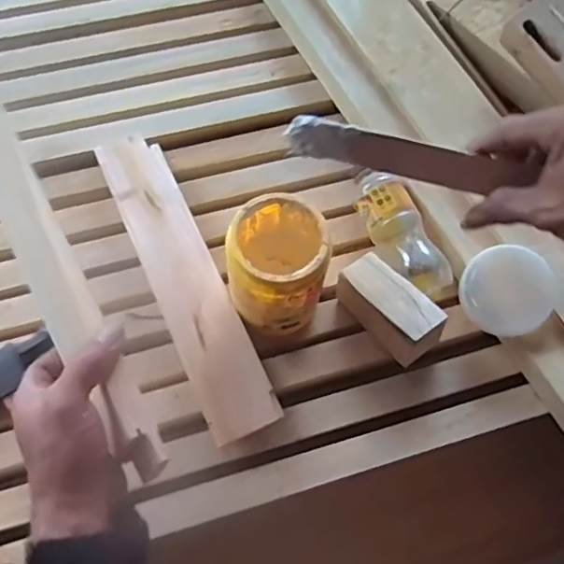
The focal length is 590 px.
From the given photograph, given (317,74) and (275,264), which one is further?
(317,74)

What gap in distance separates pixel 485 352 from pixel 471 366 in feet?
0.075

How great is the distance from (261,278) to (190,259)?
0.480 ft

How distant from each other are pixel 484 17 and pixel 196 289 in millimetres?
496

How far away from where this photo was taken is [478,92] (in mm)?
701

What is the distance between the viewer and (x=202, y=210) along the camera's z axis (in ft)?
2.151

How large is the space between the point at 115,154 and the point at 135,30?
8.03 inches

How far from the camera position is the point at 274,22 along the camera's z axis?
765 mm

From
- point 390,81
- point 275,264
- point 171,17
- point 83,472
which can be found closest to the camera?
point 83,472

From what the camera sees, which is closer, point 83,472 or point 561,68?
point 83,472

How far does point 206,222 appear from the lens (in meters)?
0.655

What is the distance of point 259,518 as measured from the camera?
665 mm

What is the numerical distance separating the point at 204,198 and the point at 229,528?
36.8 centimetres

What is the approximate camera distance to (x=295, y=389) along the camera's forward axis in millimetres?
599

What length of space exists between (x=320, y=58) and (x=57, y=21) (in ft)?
1.194

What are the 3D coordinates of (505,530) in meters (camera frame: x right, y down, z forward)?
(0.260, 0.289, 0.691)

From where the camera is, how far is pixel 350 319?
638 mm

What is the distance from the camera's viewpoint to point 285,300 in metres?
0.529

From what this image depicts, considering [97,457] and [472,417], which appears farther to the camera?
[472,417]

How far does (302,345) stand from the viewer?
2.079 ft

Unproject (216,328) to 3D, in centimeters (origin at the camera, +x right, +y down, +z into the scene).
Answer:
(-6.6, 4.7, 59.8)

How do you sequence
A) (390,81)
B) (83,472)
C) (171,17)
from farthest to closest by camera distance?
(171,17), (390,81), (83,472)

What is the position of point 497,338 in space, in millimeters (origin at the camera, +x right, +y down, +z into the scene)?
(225, 59, 621)
